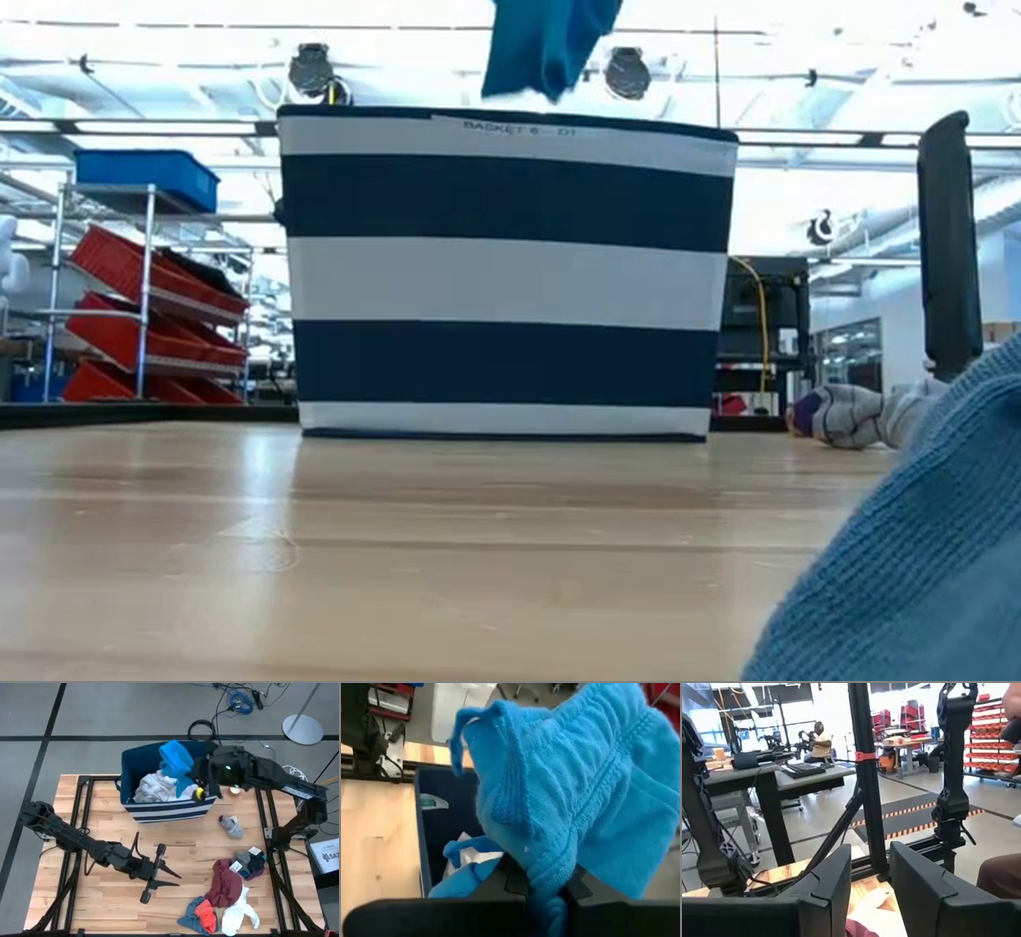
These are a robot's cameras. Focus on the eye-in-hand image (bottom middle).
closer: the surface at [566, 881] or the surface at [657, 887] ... The surface at [566, 881].
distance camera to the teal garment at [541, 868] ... 72 millimetres.
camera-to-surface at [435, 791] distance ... 365 millimetres.
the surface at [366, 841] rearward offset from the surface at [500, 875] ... 427 millimetres.
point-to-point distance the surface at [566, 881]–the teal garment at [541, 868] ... 9 millimetres.
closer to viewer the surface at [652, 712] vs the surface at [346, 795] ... The surface at [652, 712].
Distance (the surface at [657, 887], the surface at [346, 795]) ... 2140 millimetres.
